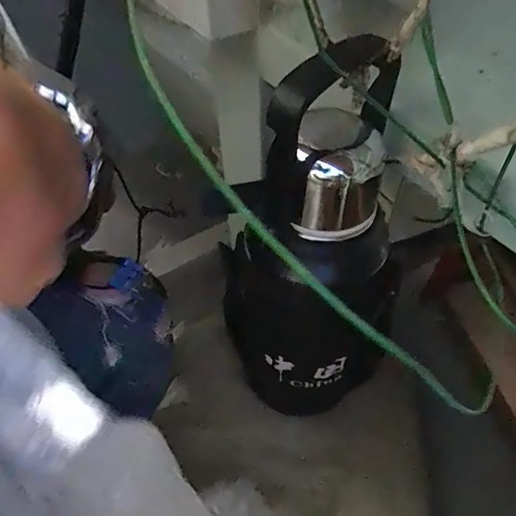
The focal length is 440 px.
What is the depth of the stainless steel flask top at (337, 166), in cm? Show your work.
Endpoints: (342, 109), (330, 242)
True size ≈ 8.0 cm
Size in pixels = √((342 - 330)² + (242 - 109)²) = 134 px
Depth = focal length × true size / size in pixels = 440 × 8.0 / 134 = 26.3 cm
